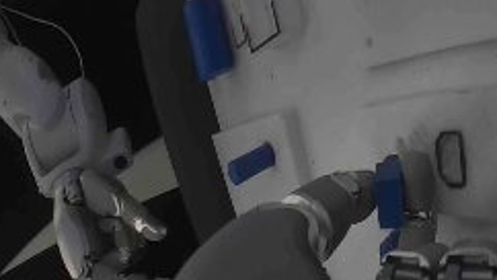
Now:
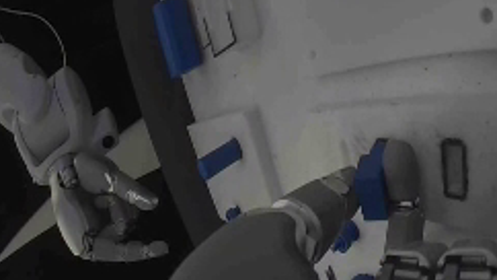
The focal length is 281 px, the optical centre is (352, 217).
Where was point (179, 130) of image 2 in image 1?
[202, 142]
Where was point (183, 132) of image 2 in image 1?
[207, 143]
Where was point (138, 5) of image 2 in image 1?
[163, 14]
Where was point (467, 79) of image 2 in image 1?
out of view
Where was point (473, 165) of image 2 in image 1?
out of view
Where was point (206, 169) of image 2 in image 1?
[237, 174]
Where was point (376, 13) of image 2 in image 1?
out of view
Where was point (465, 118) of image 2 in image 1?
out of view
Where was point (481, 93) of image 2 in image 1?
out of view
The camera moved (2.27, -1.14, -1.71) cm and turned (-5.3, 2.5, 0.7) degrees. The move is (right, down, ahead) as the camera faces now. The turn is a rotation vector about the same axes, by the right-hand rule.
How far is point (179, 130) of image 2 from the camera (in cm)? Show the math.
Same point in image 1: (202, 142)
Lens distortion: too large to triangulate
Depth by eye ≈ 36.3 cm
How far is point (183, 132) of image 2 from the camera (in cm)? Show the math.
Same point in image 1: (207, 143)
Lens distortion: too large to triangulate
Depth by eye ≈ 35.4 cm
